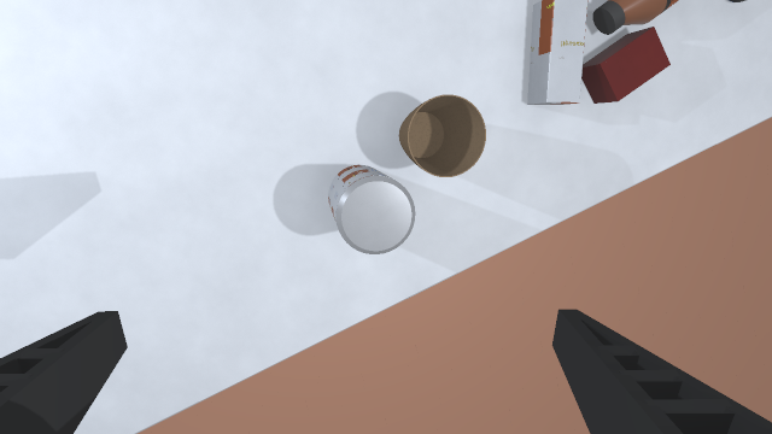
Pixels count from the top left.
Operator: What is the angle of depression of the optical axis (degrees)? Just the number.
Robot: 75
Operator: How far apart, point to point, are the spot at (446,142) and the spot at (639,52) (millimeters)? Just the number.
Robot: 218
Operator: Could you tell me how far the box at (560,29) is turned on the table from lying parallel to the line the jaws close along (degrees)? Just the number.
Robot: 90
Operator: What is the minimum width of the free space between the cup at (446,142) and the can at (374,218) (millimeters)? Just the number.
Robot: 24
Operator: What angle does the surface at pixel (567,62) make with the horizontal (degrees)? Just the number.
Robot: 0
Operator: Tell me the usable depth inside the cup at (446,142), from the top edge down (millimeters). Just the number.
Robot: 88
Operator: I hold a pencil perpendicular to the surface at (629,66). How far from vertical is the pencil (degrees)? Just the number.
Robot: 0
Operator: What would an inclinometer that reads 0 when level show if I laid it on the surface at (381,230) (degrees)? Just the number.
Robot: 0
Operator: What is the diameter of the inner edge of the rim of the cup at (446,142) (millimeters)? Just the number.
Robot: 70
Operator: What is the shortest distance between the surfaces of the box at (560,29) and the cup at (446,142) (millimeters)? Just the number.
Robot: 92
